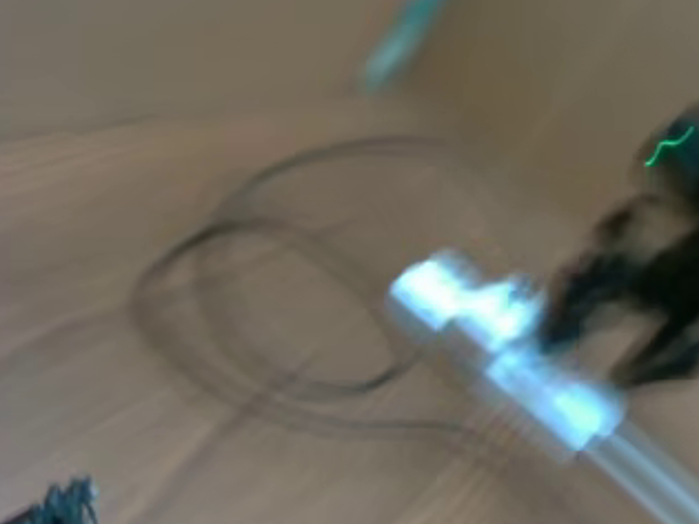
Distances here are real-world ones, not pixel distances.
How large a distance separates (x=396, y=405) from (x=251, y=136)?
31.7cm

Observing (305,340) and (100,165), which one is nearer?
(305,340)

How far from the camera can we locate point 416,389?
0.530 meters

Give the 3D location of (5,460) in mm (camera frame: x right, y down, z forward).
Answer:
(-160, 94, 357)

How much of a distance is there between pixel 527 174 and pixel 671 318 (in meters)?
0.461

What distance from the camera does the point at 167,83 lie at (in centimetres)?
62.2

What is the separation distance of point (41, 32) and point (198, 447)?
28.5 centimetres

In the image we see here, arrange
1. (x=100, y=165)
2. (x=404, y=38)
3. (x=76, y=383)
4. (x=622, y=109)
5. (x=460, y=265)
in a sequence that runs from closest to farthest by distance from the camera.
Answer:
1. (x=76, y=383)
2. (x=100, y=165)
3. (x=460, y=265)
4. (x=622, y=109)
5. (x=404, y=38)

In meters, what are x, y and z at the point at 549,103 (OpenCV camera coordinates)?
(0.254, -0.201, 0.894)

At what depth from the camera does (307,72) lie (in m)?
0.796

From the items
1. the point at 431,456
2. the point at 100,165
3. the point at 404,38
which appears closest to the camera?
the point at 431,456

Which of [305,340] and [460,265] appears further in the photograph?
[460,265]

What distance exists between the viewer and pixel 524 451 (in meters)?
0.530

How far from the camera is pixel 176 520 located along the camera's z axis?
370 mm

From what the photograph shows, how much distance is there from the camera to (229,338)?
483mm

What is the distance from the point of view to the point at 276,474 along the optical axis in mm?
418

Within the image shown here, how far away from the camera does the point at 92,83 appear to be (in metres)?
0.554

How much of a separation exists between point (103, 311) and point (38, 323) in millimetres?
39

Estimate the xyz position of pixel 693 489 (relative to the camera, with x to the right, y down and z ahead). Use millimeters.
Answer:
(302, 200, 593)

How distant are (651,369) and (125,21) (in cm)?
48.4

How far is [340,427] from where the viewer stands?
467 mm

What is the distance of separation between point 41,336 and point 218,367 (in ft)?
0.330
